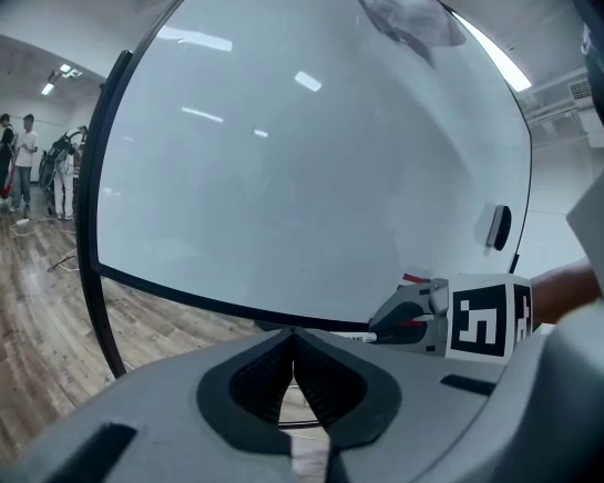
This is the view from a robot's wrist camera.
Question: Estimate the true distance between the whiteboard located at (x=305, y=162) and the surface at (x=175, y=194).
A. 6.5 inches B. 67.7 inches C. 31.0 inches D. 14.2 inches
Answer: A

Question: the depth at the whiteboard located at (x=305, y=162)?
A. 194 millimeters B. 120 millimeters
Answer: A

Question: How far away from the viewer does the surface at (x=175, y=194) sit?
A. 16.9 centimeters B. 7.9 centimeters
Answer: A

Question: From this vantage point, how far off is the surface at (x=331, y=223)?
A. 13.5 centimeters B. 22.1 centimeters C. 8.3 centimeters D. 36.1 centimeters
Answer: B

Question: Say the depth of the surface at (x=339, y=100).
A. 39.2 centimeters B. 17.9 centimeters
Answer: B

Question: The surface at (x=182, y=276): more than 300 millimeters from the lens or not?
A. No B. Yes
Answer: A

